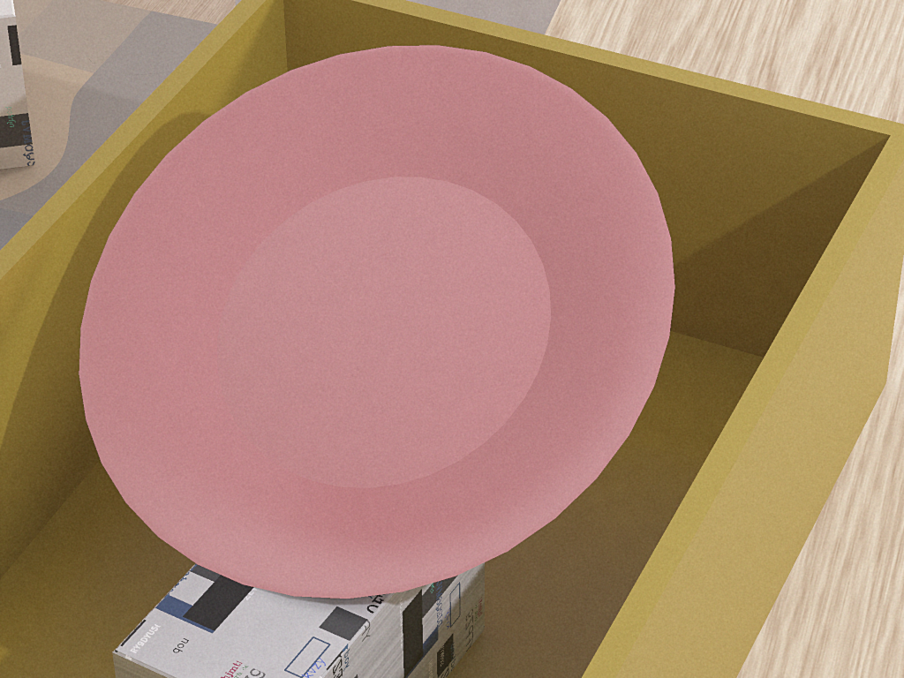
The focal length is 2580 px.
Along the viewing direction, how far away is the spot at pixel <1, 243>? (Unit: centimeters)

106.5cm or so.

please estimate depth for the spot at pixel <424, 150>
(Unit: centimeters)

The spot at pixel <424, 150> sits about 88.0cm away.

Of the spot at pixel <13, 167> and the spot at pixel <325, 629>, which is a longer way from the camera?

The spot at pixel <13, 167> is the farther one.

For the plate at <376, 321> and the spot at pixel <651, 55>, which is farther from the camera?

the spot at pixel <651, 55>

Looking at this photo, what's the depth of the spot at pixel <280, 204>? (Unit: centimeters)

Depth: 88.7cm.

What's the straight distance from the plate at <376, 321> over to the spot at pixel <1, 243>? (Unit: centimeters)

Best guess: 26.3cm.

